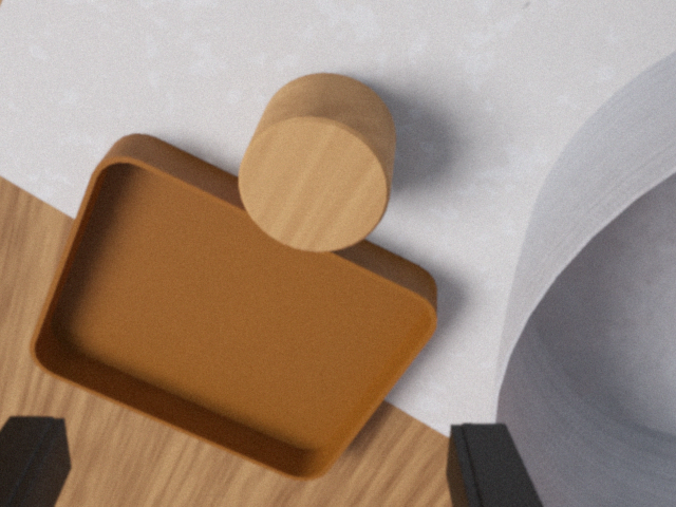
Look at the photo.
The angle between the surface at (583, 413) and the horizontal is 78 degrees.
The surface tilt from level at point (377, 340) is 0 degrees.
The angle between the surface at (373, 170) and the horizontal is 0 degrees.
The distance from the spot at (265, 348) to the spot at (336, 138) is 121 mm.
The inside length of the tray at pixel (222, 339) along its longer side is 128 mm.
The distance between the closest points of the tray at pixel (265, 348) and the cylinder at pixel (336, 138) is 7 mm.
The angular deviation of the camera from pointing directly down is 34 degrees.
